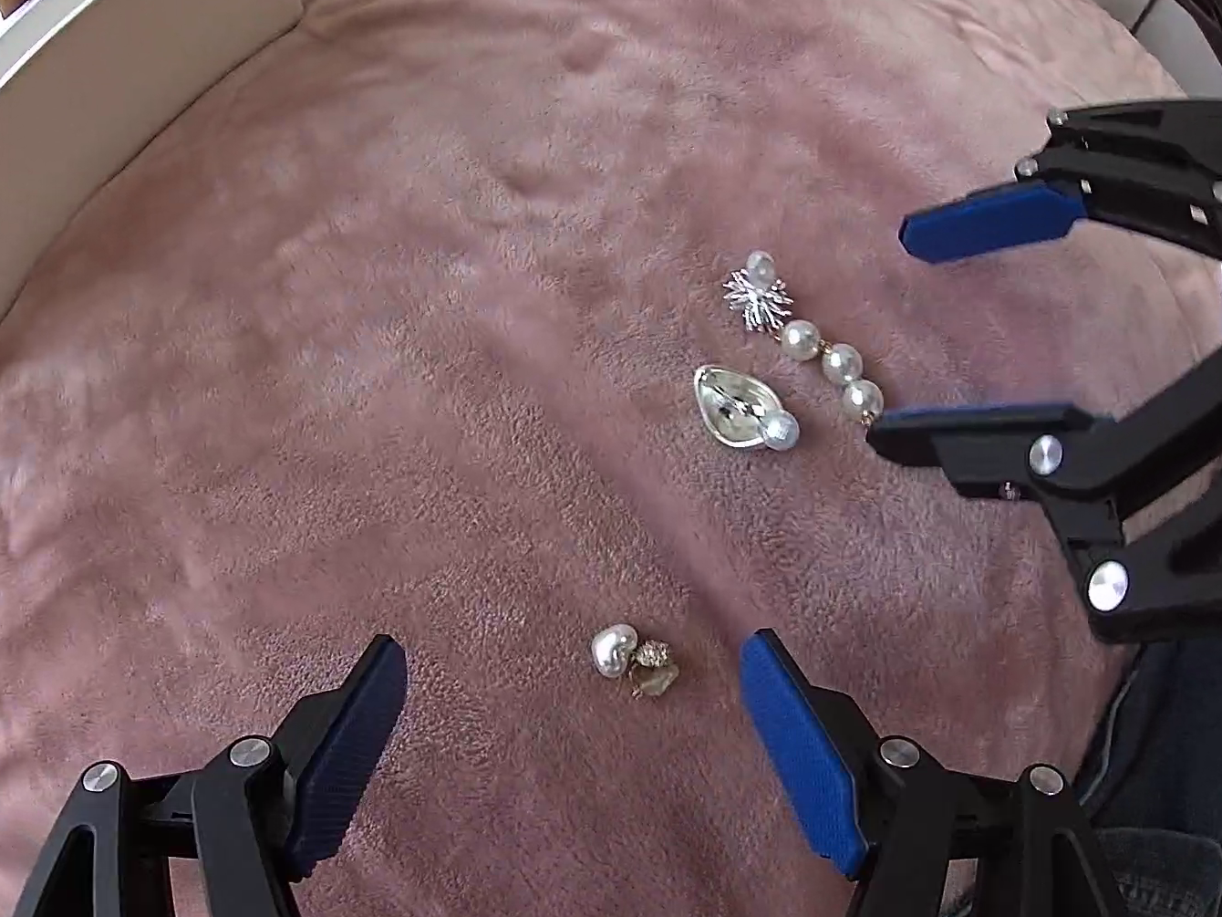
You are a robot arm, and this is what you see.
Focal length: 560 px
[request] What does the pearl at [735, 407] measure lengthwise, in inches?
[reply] 1.1
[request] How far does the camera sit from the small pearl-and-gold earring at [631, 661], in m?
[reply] 0.135
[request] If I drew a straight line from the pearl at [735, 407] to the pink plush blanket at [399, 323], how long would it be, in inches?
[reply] 3.8
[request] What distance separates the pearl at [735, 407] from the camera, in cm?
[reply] 13.4
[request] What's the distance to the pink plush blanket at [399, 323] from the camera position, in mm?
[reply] 151
